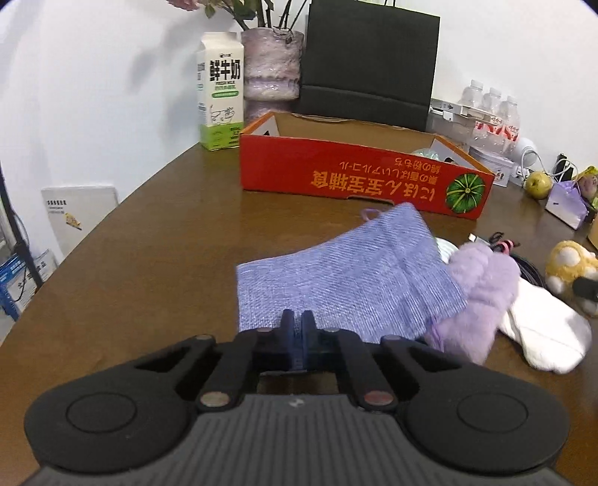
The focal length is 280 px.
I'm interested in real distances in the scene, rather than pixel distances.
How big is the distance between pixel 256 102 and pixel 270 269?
16.05 inches

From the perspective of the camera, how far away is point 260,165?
1.020 ft

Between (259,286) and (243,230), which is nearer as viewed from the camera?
(259,286)

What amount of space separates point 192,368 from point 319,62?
53.0 cm

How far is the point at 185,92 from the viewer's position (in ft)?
1.835

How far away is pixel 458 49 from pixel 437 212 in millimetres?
488

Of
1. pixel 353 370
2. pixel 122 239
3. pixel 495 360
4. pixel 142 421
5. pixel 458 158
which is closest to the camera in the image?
pixel 142 421

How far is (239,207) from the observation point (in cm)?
30.0

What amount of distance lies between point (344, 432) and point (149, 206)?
319 millimetres

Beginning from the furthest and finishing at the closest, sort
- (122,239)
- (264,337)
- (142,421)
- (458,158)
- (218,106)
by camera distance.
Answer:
1. (218,106)
2. (458,158)
3. (122,239)
4. (264,337)
5. (142,421)

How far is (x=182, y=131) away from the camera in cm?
61.7

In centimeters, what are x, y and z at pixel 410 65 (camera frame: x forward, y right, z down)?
(40.9, 21.1, -34.4)

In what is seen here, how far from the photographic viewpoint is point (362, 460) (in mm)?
40

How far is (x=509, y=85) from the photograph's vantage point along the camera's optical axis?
47.0 centimetres

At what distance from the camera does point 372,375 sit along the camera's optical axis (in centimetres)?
7.0

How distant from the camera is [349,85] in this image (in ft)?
1.486

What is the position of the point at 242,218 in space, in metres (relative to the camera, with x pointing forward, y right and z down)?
(0.280, -0.057, -0.032)

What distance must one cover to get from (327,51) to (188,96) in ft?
1.152

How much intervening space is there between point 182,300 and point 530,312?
10.50 inches

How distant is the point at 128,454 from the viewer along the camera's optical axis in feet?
0.113

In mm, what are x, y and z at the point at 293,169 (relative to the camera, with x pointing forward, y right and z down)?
(311, -4, -92)

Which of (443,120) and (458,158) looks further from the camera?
(443,120)

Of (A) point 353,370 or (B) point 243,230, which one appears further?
(B) point 243,230
